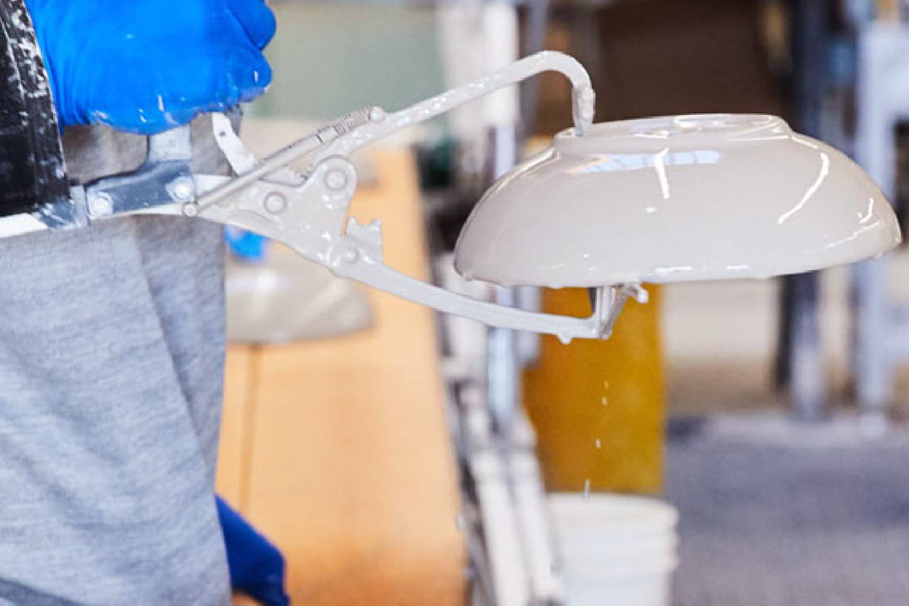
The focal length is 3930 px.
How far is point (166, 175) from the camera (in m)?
1.80
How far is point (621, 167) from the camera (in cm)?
166.5
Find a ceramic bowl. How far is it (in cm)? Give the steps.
Location: (672, 205)
Opposite edges: (462, 231), (877, 195)
Size in the image = sqrt((877 - 462)^2 + (231 - 195)^2) = 417 px
Actual size: about 17.5 cm
Distance from the camera = focal length * actual size / size in the image = 3930 * 17.5 / 417 = 164.9 cm
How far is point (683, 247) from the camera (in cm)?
163.2
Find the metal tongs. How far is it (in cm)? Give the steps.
Location: (329, 187)
Opposite edges: (94, 182), (631, 290)
Size in the image = sqrt((631 - 94)^2 + (290 - 182)^2) = 548 px
Actual size: about 24.9 cm
Distance from the camera = focal length * actual size / size in the image = 3930 * 24.9 / 548 = 178.6 cm
